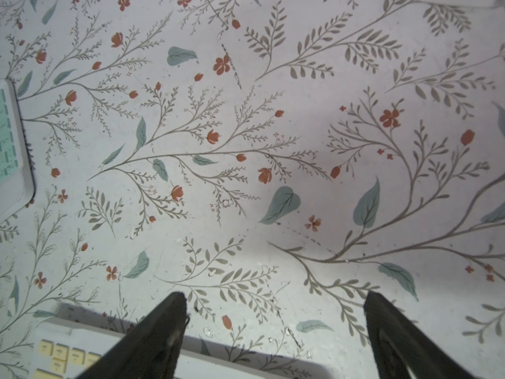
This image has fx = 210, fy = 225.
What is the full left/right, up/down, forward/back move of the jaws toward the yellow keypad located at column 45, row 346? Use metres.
0.193 meters left, 0.103 meters down and 0.038 meters forward
